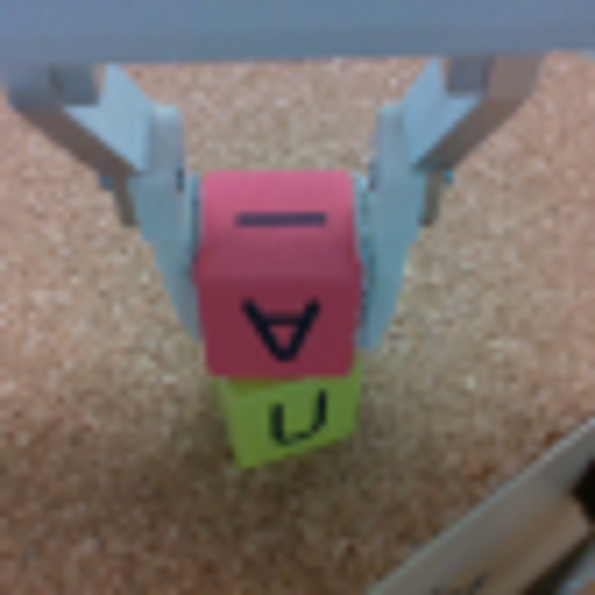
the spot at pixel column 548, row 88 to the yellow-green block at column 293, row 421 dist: 0.212m.
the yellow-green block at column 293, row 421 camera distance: 0.193m.
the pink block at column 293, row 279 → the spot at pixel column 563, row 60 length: 0.242m.
